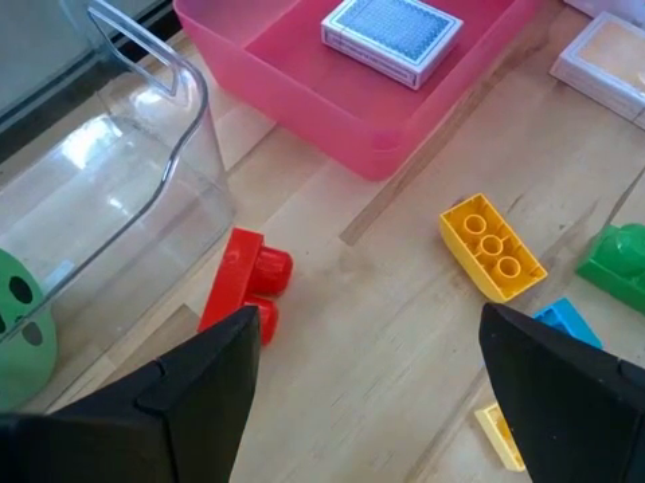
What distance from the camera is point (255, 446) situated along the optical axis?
0.236 m

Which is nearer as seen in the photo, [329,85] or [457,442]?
[457,442]

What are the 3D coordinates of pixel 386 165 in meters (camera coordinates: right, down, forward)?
(0.041, -0.048, 0.275)

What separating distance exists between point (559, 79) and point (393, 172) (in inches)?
6.32

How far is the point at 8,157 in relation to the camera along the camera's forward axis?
0.322 meters

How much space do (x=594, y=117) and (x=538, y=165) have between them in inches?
2.57

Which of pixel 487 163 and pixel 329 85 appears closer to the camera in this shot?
pixel 487 163

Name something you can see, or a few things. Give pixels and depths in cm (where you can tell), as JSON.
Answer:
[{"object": "yellow brick", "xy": [492, 247], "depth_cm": 26.0}, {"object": "clear bin", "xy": [104, 160]}, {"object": "red double brick", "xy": [242, 279], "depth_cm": 24.4}]

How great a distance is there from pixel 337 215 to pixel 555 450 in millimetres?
226

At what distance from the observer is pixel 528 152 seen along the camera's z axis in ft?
1.004

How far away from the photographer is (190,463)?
0.219 ft

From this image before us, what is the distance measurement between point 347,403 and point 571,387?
18.7 cm

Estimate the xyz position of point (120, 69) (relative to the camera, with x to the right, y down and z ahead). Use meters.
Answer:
(-0.149, -0.127, 0.324)

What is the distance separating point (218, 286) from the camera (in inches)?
9.55

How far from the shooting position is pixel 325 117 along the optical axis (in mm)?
257

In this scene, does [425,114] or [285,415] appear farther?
[425,114]

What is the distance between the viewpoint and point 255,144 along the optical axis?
1.047 ft

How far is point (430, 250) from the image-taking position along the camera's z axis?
0.279 meters
